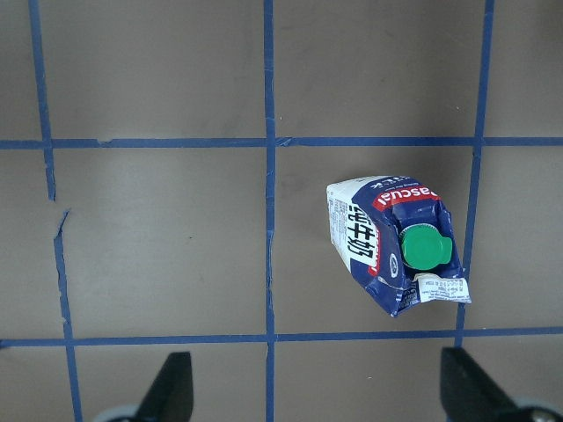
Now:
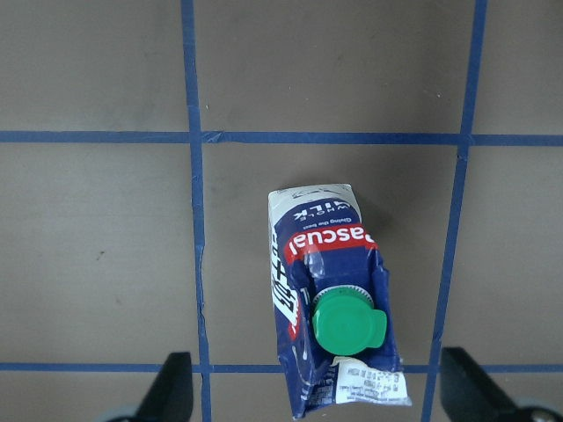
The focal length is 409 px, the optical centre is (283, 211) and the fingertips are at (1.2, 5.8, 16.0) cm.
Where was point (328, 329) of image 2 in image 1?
[412, 252]
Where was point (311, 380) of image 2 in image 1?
[404, 286]
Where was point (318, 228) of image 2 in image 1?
[396, 189]
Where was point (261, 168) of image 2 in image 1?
[321, 166]
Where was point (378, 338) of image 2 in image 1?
[447, 256]
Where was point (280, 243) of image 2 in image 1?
[363, 204]
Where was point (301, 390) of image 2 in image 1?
[395, 295]
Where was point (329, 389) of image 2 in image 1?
[414, 295]
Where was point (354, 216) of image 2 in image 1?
[419, 182]
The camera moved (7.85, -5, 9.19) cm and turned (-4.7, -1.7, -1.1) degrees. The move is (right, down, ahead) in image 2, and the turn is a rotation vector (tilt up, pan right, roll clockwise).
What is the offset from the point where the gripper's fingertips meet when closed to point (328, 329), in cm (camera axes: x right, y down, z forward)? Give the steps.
In image 1: (412, 252)
Lens distortion: small
With the camera's turn undone = (412, 252) rotated by (4.7, 1.7, 1.1) degrees = (424, 221)
Disparity in y = 221 - 329 = -108 px
Pixels from centre = 221 - 211 = 10 px
Depth = (focal length * move down - pixels from centre * move ahead) / disparity = (409 * (-5) - 10 * 9.19) / (-108) = (-2045 - 91.9) / (-108) = -2136.9 / (-108) = 19.8 cm
Right of the camera = (x - centre x) * depth / focal length = (328 - 283) * 19.8 / 409 = 2.2 cm
Down from the camera = (y - centre y) * depth / focal length = (329 - 211) * 19.8 / 409 = 5.7 cm
From the fingertips = (right, down, depth) - fingertips = (2.2, 5.7, 19.8) - (1.2, 5.8, 16.0) = (1.0, -0.1, 3.8) cm
Between the fingers? no
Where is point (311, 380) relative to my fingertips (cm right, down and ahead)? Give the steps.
In image 1: (404, 286)
Lens distortion: small
With the camera's turn undone = (404, 286) rotated by (4.7, 1.7, 1.1) degrees = (415, 255)
Disparity in y = 255 - 380 = -125 px
Pixels from centre = 255 - 211 = 44 px
Depth = (focal length * move down - pixels from centre * move ahead) / disparity = (409 * (-5) - 44 * 9.19) / (-125) = (-2045 - 404.36) / (-125) = -2449.36 / (-125) = 19.6 cm
Right of the camera = (x - centre x) * depth / focal length = (311 - 283) * 19.6 / 409 = 1.3 cm
Down from the camera = (y - centre y) * depth / focal length = (380 - 211) * 19.6 / 409 = 8.1 cm
From the fingertips = (right, down, depth) - fingertips = (1.3, 8.1, 19.6) - (1.2, 5.8, 16.0) = (0.1, 2.3, 3.6) cm
Between the fingers? no
